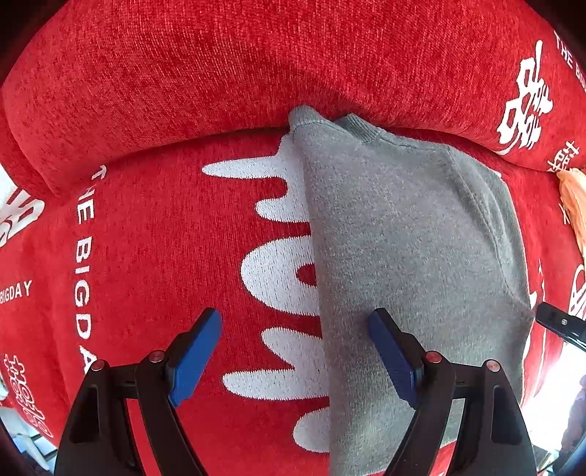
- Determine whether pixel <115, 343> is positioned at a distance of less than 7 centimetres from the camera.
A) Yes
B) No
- B) No
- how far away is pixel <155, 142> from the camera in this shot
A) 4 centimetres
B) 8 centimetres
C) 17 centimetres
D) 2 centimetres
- C) 17 centimetres
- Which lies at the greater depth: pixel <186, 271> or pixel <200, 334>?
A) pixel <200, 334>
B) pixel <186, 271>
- B) pixel <186, 271>
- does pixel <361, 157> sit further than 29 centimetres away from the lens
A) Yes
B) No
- B) No
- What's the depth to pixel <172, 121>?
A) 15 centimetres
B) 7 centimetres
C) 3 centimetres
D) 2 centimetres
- A) 15 centimetres
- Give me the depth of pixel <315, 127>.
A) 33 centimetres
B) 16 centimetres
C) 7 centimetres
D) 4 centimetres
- B) 16 centimetres
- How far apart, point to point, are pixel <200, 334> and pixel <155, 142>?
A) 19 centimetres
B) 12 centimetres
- A) 19 centimetres
